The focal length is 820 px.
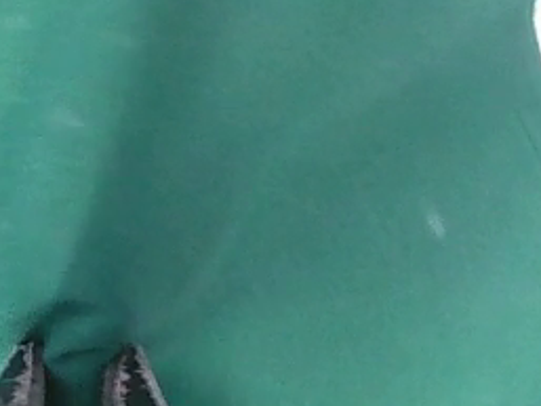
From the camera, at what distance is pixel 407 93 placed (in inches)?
6.04

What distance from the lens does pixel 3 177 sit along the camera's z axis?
13.7 cm

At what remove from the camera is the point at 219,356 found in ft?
0.509

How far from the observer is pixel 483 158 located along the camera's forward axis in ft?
0.525

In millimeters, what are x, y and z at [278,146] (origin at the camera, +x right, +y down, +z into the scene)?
(1, -10, 149)

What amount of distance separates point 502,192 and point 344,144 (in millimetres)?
32

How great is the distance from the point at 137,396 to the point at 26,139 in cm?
5.1

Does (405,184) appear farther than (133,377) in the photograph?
Yes

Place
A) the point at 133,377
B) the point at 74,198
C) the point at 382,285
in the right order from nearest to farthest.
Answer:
the point at 133,377, the point at 74,198, the point at 382,285

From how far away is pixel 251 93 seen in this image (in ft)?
0.475

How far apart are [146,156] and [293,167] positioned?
27mm

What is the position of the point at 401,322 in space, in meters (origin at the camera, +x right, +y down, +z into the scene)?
(0.024, 0.023, 0.162)

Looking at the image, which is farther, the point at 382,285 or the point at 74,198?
the point at 382,285

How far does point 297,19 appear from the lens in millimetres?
144

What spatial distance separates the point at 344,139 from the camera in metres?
0.152

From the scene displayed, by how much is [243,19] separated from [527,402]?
0.096m

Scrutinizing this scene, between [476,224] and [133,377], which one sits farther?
[476,224]

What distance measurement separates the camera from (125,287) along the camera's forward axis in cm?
14.4

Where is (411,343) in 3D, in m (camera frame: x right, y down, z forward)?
(0.026, 0.027, 0.164)

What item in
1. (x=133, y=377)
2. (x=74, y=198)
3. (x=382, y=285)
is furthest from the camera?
(x=382, y=285)

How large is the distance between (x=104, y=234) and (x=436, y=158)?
0.063 metres

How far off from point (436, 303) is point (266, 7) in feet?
0.214

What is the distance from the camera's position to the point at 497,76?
0.519 ft
